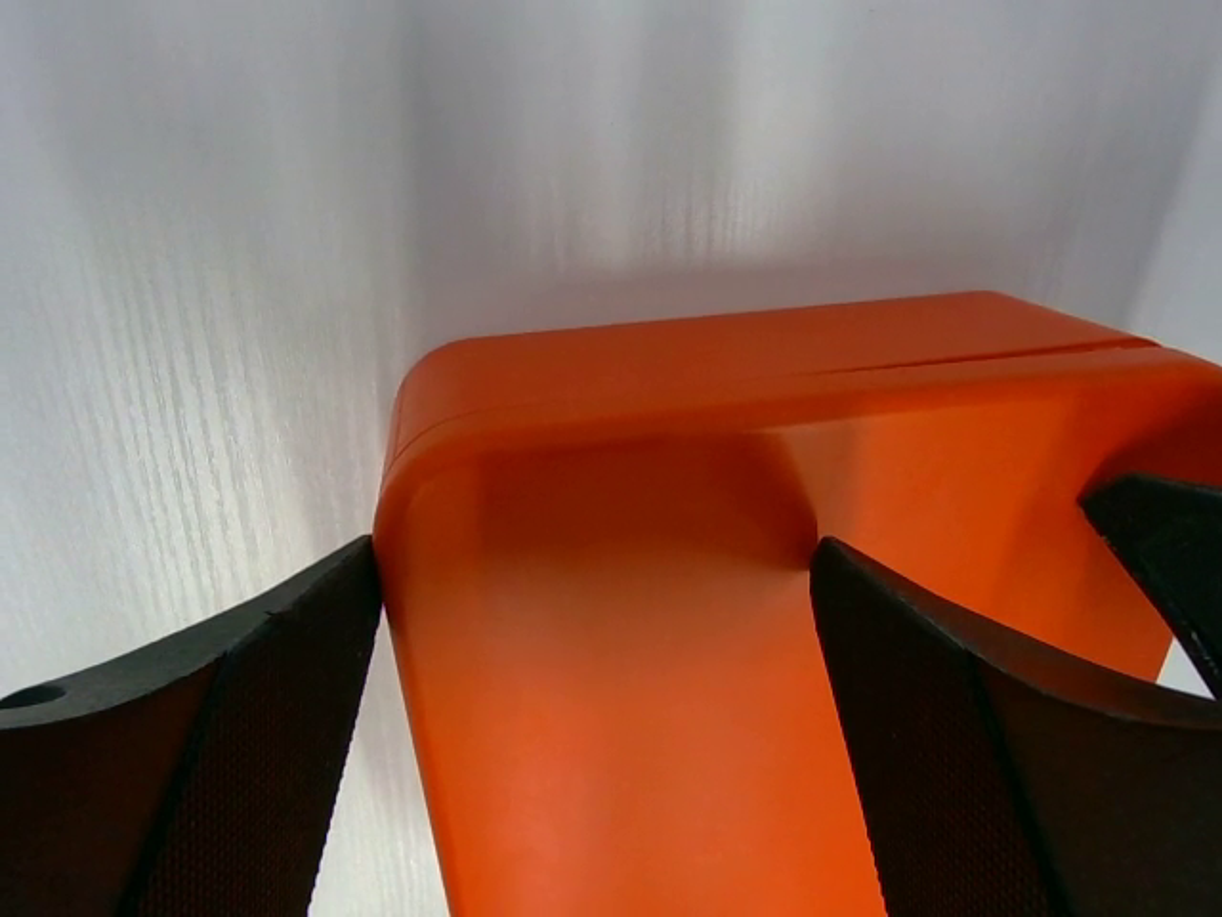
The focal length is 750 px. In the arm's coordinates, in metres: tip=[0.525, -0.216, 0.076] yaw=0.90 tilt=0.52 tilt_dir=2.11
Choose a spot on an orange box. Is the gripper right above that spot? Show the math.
Orange box: pixel (608, 497)
Spot straight below the gripper: (596, 554)
Error right in the image ≈ 0.001 m
Error up in the image ≈ 0.017 m
Image right, in the arm's axes = (cos(yaw), sin(yaw)) = (cos(0.90), sin(0.90)) = (0.622, 0.783)
Image up, in the arm's axes = (-sin(yaw), cos(yaw)) = (-0.783, 0.622)
Move = error right × image right + error up × image up = 0.001 × (0.622, 0.783) + 0.017 × (-0.783, 0.622) = (-0.013, 0.011) m
Target = tip + move = (0.525, -0.216) + (-0.013, 0.011) = (0.512, -0.205) m
Length of the move = √((-0.013)² + 0.011²) = 0.017 m
Lined up (within 0.02 m)? 0.017 < 0.02, so yes
